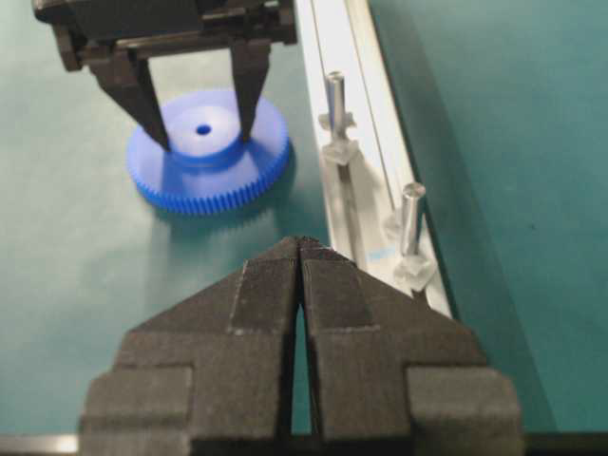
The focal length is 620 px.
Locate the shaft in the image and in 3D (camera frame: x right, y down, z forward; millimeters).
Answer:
[411,214], at (59, -12, 326)

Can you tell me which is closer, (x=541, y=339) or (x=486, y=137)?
(x=541, y=339)

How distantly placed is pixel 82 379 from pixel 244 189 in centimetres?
15.7

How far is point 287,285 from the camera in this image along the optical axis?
12.0 centimetres

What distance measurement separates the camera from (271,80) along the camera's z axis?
51.1 centimetres

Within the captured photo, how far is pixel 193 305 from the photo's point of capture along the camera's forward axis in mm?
106

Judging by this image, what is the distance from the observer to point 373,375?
8.2cm

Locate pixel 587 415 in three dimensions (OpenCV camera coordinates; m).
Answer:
(0.147, 0.091, 0.315)

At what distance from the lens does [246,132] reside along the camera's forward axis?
16.81 inches

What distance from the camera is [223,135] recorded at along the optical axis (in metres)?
0.436

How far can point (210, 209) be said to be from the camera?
42.4cm

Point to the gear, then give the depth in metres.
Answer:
(214, 185), 0.420 metres

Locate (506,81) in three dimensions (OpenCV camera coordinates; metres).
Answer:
(0.161, -0.121, 0.481)

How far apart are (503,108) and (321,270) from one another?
0.382 m

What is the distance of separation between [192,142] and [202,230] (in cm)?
6.3

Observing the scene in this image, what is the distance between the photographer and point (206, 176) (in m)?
0.426

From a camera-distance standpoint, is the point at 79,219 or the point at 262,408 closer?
the point at 262,408

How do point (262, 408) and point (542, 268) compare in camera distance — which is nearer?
point (262, 408)

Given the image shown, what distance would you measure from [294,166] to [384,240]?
0.110 meters
